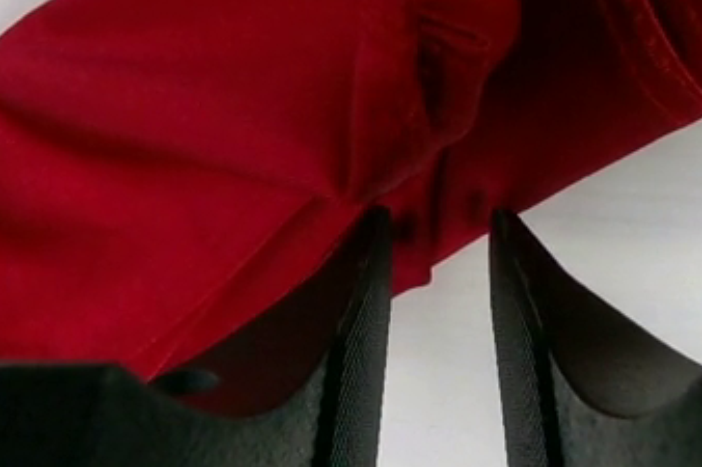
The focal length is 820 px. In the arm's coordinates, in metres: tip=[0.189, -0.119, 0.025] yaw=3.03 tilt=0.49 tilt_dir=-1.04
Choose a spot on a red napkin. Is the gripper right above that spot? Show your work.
Red napkin: at (310, 52)
Where the gripper would land: (451, 208)
Offset right in the picture ≈ -0.027 m
Offset up in the picture ≈ 0.028 m
Picture right, in the arm's axes = (cos(yaw), sin(yaw)) = (cos(3.03), sin(3.03)) = (-0.994, 0.111)
Picture up, in the arm's axes = (-sin(yaw), cos(yaw)) = (-0.111, -0.994)
Move = offset right × picture right + offset up × picture up = -0.027 × (-0.994, 0.111) + 0.028 × (-0.111, -0.994) = (0.024, -0.031) m
New position = tip + move = (0.189, -0.119) + (0.024, -0.031) = (0.213, -0.150) m
Length of the move = √(0.024² + (-0.031)²) = 0.039 m
Lined up (within 0.02 m)? 0.039 ≥ 0.02, so no
